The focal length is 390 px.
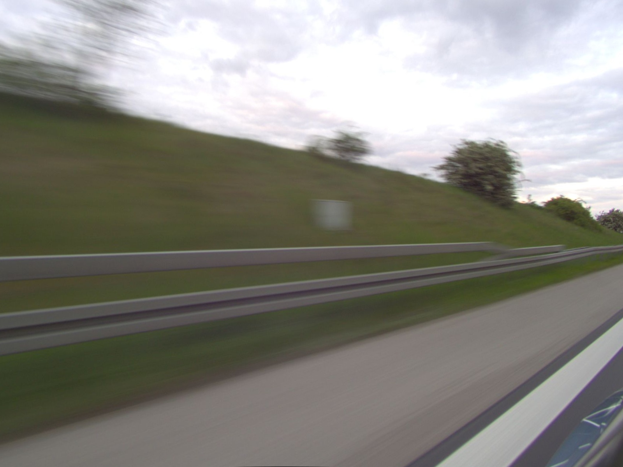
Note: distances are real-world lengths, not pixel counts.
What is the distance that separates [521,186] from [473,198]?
26.3 ft

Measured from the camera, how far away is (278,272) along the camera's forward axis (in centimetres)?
841

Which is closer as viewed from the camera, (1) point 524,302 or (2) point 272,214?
(1) point 524,302

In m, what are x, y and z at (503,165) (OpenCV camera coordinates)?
(15.22, -5.25, 31.93)

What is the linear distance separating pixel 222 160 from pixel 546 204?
44.5 metres

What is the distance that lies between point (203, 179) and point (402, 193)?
13.4 meters

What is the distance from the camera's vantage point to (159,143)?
13.9 meters

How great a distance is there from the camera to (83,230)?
7205mm

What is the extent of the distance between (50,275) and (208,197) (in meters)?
7.95

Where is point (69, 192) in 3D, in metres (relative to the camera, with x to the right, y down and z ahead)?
(-5.29, -0.87, 8.08)

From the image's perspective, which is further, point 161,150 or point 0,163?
point 161,150

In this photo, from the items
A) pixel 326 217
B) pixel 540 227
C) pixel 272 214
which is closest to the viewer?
pixel 272 214

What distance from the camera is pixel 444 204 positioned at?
23247mm

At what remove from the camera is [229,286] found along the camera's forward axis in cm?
736

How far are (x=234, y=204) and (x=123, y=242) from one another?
4.34 metres

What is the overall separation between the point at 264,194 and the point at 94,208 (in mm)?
5707

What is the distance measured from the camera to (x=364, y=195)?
18.5 metres

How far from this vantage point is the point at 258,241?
956 centimetres

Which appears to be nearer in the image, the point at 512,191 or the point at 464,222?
the point at 464,222

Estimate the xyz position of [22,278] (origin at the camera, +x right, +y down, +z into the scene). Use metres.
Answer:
(-2.42, 0.36, 3.08)

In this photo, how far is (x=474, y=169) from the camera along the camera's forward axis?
32281 millimetres

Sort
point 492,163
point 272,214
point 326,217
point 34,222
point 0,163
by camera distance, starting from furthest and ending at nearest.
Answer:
point 492,163, point 326,217, point 272,214, point 0,163, point 34,222

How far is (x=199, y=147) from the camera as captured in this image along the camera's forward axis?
1552 cm
